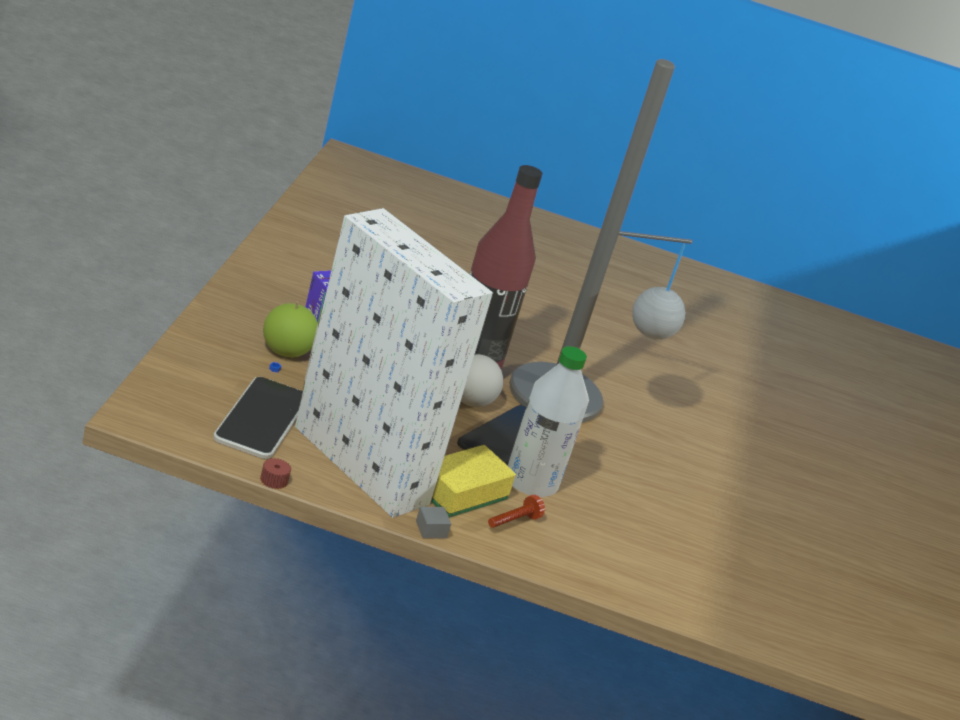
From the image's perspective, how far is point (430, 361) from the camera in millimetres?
1721

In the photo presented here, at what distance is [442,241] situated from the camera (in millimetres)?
2421

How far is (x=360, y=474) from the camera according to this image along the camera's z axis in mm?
1850

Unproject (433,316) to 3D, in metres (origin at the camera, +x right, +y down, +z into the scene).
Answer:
(-0.049, -0.046, 1.702)

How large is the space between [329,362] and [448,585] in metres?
1.053

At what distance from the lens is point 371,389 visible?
1803 millimetres

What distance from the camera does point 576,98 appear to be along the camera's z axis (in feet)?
8.208

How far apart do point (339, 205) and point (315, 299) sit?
1.222ft

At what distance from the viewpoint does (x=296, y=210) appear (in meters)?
2.387

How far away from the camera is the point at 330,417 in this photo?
186.9 cm

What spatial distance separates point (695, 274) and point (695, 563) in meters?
0.752

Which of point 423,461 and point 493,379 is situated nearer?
point 423,461

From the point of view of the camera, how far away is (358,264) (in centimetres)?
177.5

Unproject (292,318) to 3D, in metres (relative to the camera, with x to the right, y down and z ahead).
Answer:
(-0.235, -0.052, 2.012)

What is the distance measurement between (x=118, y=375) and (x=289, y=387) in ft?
3.980

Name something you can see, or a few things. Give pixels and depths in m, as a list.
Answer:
- bolt [528,509]: 1.872 m
- ball [658,313]: 2.001 m

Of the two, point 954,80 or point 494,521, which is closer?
point 494,521

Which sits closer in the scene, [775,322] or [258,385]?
[258,385]
